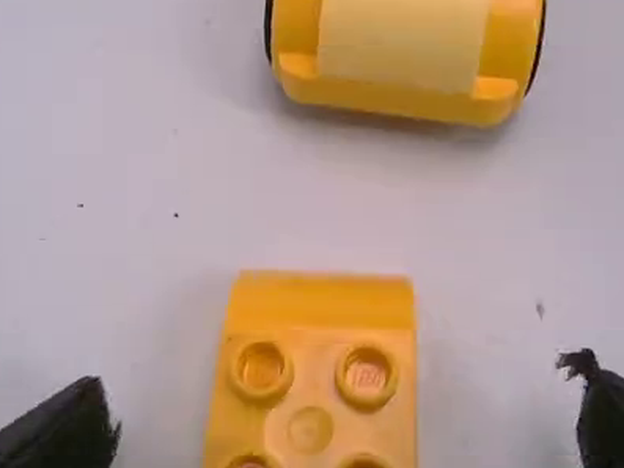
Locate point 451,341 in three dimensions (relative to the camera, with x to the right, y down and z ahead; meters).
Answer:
(0.027, 0.021, 0.120)

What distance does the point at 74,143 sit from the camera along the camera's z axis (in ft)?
0.481

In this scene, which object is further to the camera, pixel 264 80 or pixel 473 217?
pixel 264 80

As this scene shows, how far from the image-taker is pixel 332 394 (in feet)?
0.311

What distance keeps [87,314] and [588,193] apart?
11.0 cm

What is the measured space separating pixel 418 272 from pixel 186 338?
4.8 centimetres

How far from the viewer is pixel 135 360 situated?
0.400 ft

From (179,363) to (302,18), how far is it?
7.4 centimetres

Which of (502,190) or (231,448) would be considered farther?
(502,190)

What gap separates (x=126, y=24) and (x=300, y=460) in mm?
125

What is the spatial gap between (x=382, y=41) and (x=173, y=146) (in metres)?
0.056

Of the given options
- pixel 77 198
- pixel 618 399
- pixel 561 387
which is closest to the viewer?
pixel 618 399

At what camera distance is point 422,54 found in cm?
11.8

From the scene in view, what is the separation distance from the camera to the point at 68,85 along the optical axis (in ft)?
0.508

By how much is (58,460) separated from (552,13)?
0.153 m

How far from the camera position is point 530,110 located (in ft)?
0.475

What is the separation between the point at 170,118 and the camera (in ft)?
0.487

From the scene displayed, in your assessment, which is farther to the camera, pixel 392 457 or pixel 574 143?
pixel 574 143

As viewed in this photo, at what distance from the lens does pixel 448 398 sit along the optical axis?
116mm

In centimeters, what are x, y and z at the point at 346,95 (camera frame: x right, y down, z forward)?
(0.7, -3.0, 13.0)

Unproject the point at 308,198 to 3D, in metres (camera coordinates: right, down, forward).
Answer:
(-0.001, -0.008, 0.136)

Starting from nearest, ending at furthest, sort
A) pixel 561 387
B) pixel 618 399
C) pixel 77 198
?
pixel 618 399 → pixel 561 387 → pixel 77 198

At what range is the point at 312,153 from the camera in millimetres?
142
